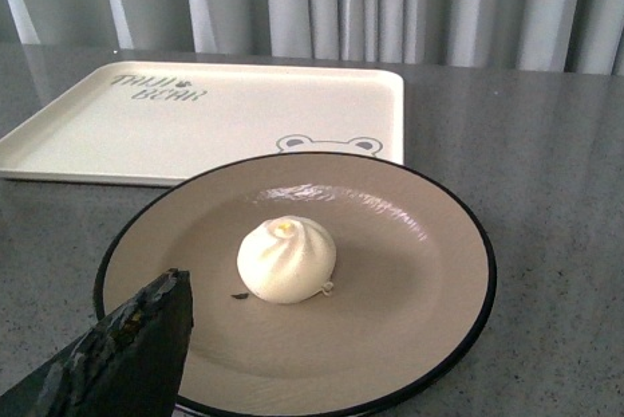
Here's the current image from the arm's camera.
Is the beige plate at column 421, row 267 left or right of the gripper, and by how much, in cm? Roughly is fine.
right: 3
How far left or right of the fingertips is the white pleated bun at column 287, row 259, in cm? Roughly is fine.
left: 5
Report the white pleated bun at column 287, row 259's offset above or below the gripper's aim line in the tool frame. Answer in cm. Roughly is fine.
down: 12
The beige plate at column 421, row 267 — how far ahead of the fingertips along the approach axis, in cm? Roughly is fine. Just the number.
18
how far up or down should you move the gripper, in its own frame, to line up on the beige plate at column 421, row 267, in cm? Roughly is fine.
down: 15
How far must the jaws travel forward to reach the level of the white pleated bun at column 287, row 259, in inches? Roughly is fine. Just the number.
6
